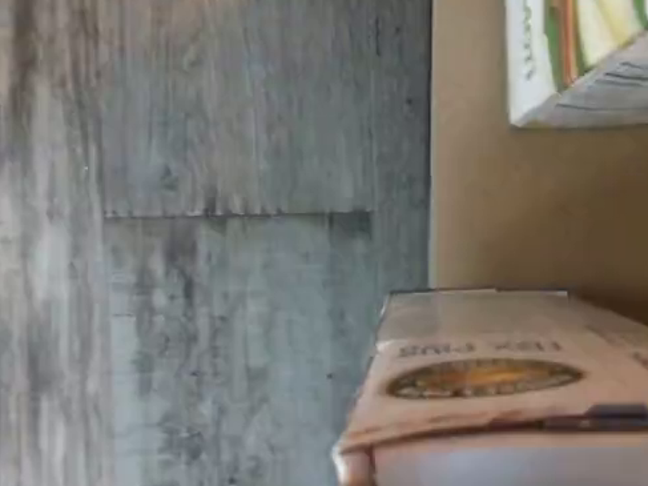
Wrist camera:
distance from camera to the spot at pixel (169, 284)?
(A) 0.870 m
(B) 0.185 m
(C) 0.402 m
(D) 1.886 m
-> (C) 0.402 m
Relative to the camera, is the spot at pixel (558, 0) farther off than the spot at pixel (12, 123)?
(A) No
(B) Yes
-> (A) No
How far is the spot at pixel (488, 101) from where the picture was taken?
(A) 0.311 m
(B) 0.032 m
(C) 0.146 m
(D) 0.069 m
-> (A) 0.311 m
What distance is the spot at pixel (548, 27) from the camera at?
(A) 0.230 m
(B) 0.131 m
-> (A) 0.230 m
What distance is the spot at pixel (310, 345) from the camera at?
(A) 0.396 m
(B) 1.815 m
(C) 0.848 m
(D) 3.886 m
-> (A) 0.396 m
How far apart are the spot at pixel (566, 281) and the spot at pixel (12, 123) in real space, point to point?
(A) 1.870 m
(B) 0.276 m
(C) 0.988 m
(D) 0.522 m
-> (B) 0.276 m
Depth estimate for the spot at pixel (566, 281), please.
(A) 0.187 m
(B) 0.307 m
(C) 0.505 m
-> (B) 0.307 m
